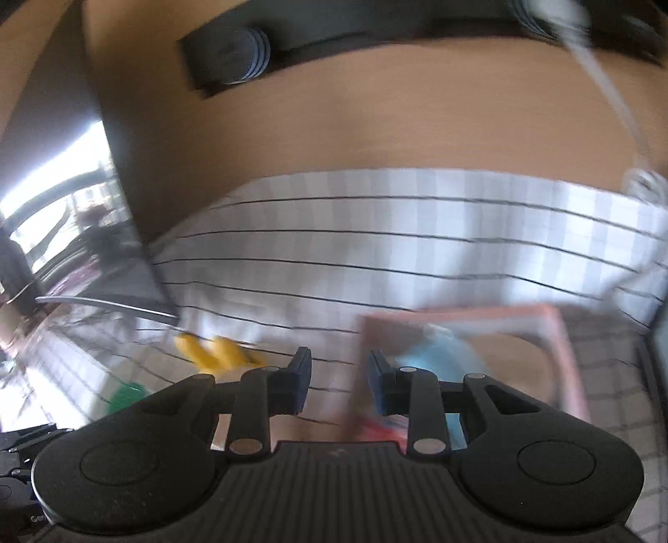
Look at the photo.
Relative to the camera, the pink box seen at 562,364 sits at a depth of 21.4 cm.
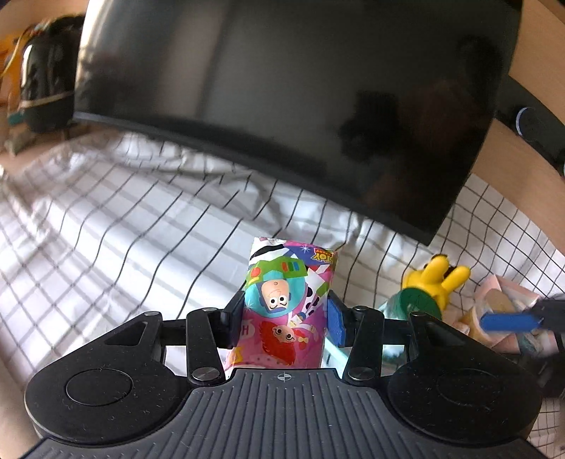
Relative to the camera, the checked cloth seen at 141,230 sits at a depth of 29.4 cm.
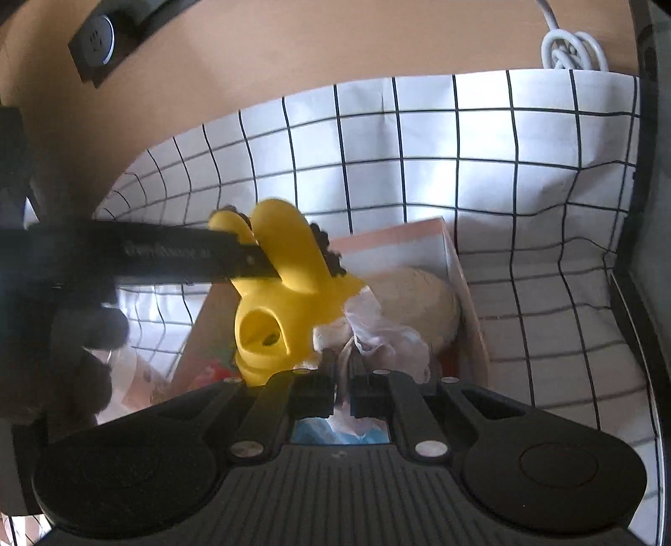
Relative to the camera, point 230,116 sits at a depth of 24.7 cm.
